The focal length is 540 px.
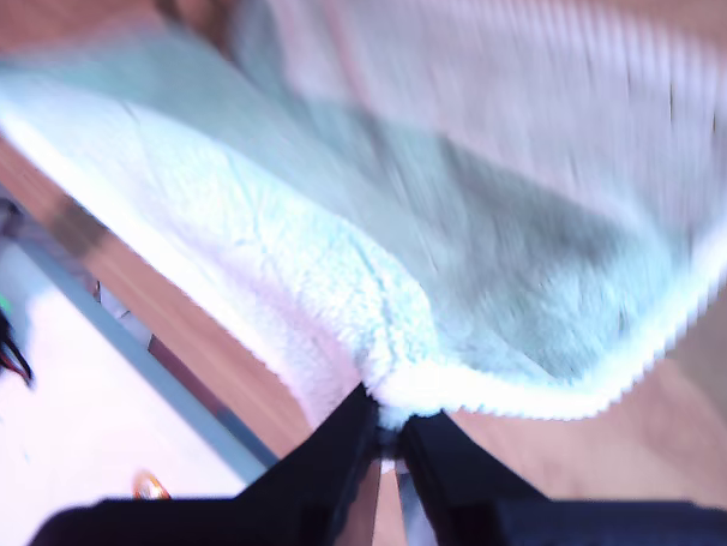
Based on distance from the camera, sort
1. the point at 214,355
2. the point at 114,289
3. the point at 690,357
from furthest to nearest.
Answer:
the point at 114,289 > the point at 214,355 > the point at 690,357

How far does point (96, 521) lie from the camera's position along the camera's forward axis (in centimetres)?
5.5

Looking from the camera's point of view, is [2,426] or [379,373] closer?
[379,373]

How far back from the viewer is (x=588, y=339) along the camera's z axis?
19.9cm

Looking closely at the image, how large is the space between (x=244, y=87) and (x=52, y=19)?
23.4cm

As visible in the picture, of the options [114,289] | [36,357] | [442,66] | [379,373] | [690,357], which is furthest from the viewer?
[36,357]

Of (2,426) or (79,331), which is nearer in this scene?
(79,331)

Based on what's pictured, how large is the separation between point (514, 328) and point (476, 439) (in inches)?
2.22

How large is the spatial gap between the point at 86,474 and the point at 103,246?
17.0 cm

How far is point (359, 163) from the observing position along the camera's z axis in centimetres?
25.6

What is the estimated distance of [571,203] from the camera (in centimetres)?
20.8

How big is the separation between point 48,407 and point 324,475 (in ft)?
1.433

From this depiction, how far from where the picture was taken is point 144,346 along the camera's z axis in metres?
0.389

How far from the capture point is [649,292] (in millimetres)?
192

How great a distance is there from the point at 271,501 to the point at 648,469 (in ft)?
0.595

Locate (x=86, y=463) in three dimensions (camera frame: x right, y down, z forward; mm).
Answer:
(-204, 141, 409)

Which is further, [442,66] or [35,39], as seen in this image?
[35,39]

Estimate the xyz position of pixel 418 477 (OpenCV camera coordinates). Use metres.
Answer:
(0.009, 0.035, 0.093)

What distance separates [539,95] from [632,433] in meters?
0.134

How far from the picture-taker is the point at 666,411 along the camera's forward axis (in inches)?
7.59

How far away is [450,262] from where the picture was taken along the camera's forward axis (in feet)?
0.755

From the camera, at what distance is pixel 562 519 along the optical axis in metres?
0.054

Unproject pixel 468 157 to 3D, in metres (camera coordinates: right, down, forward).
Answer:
(0.045, -0.049, 0.229)
